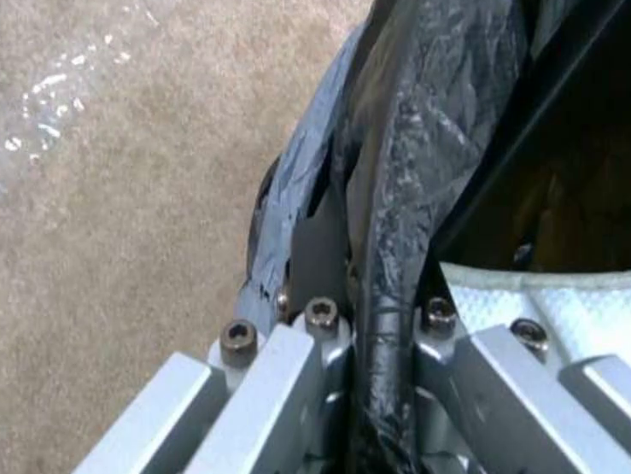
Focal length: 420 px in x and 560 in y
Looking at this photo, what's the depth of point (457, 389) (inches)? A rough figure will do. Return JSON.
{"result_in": 4}
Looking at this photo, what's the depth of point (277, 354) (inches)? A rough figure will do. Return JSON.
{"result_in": 3}
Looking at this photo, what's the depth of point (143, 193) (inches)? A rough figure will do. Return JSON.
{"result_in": 15}
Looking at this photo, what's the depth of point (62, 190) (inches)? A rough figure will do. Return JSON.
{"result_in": 14}
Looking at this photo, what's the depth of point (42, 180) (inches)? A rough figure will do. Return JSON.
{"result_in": 13}
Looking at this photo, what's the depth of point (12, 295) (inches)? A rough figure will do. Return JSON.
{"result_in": 12}
